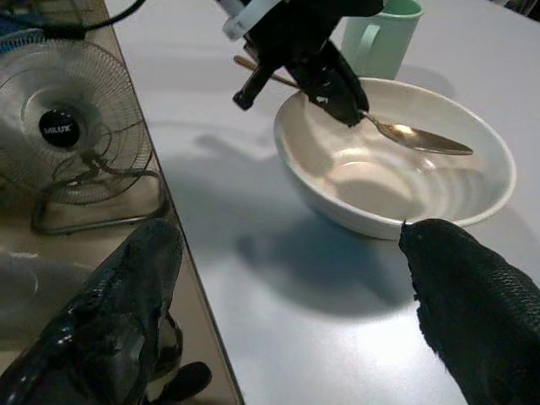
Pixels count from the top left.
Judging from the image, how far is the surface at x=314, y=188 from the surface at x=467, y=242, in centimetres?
13.1
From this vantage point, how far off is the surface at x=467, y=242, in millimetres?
77
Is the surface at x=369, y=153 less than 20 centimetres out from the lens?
no
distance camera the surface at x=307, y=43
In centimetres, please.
20.1
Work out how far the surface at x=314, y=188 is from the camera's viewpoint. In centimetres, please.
20.5
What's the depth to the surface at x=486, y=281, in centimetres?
6.7
